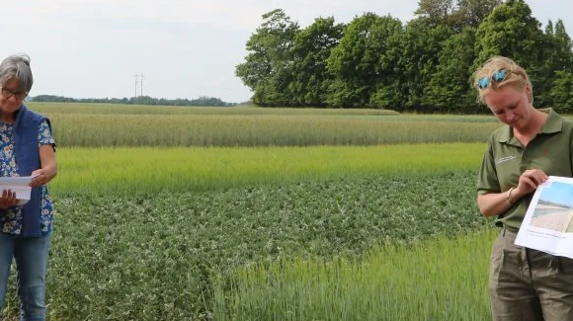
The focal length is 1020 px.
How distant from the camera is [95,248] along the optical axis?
1019 cm

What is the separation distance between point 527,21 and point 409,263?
244 ft

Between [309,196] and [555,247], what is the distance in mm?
12274

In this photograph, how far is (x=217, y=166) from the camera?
2212cm

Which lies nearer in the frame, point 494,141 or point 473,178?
point 494,141

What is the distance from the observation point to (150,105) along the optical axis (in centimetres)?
7920

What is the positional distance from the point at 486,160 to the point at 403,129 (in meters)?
39.9

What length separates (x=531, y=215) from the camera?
4.71m

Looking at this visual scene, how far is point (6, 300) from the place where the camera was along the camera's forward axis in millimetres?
9170

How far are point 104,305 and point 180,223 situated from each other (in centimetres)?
391

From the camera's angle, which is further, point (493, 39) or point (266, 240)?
point (493, 39)

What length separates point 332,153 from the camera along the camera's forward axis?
30216 mm

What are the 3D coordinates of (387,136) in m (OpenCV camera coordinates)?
(4.18, -0.98, 42.63)

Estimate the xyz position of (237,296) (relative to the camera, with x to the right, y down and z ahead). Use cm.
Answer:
(-39, 109, 812)

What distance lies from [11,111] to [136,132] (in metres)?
28.0

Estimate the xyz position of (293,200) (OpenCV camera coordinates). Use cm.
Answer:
(11, 62, 1606)

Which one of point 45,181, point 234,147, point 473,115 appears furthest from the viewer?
point 473,115

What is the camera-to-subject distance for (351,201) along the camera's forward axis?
15754 mm

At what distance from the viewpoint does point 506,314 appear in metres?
5.04

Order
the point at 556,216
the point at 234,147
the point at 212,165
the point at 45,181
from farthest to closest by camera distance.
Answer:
1. the point at 234,147
2. the point at 212,165
3. the point at 45,181
4. the point at 556,216

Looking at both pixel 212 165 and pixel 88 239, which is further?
pixel 212 165

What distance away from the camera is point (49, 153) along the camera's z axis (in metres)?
6.49

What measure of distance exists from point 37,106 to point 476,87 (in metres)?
59.2
